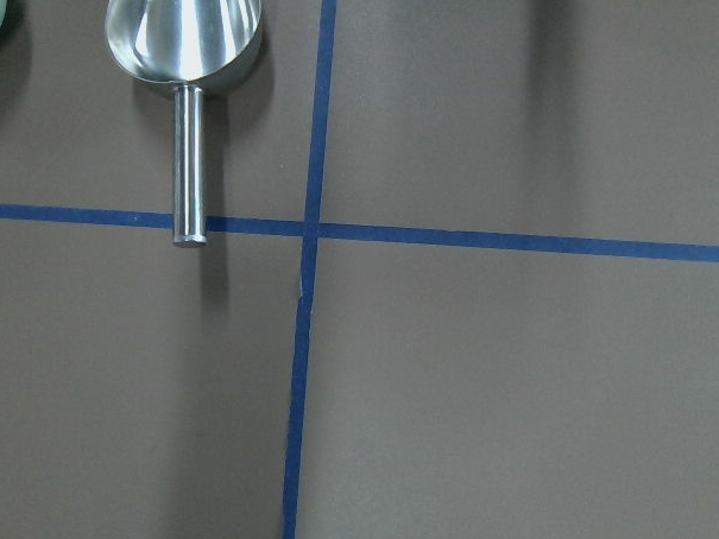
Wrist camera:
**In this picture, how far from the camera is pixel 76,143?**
About 37.3 centimeters.

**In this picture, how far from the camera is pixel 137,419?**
About 36.0 centimeters.

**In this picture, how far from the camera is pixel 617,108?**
About 35.4 centimeters.

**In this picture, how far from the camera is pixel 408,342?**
About 35.3 centimeters.

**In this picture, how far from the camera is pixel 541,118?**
About 35.6 centimeters.

